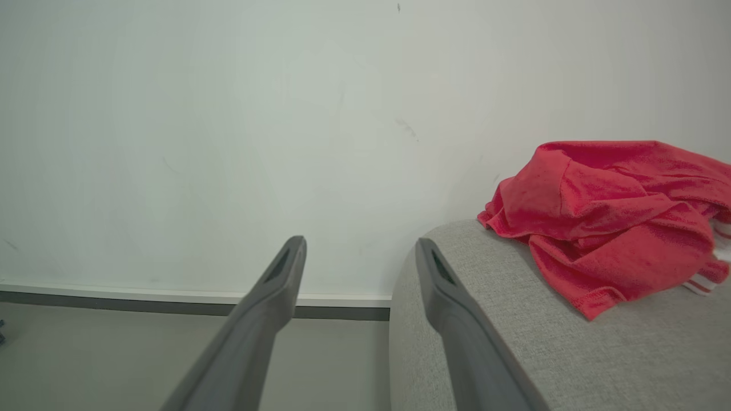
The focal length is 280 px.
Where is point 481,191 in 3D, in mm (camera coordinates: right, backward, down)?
(207, -493, -66)

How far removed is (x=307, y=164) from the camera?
48.3 centimetres

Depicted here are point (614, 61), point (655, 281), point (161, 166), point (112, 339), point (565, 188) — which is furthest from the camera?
point (112, 339)

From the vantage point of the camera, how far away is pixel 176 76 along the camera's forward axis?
0.423 m

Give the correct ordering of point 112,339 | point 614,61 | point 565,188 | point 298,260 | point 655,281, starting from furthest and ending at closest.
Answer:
point 112,339 > point 614,61 > point 565,188 > point 655,281 > point 298,260

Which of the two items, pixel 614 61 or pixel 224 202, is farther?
pixel 224 202

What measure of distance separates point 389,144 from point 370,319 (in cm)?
40.2

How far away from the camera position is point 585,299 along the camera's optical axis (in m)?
0.199

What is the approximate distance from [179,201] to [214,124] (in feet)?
0.578

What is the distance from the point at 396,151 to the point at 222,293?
0.501 metres

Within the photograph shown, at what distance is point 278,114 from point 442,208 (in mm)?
327

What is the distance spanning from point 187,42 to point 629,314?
1.995 feet

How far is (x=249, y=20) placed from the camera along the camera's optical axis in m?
0.385

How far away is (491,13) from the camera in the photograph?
0.369 m

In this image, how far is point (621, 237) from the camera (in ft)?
0.635

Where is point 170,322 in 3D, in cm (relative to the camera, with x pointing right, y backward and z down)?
(-46.1, -64.3, 22.5)

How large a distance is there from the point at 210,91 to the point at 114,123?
0.193 meters

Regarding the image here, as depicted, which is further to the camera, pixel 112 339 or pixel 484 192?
pixel 112 339

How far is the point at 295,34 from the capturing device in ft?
1.285

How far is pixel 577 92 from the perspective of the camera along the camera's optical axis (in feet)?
1.344

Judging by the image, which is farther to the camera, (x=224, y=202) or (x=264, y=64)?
(x=224, y=202)

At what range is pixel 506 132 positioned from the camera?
0.444m

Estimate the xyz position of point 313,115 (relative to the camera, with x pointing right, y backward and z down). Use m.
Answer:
(-0.083, -0.444, -0.182)
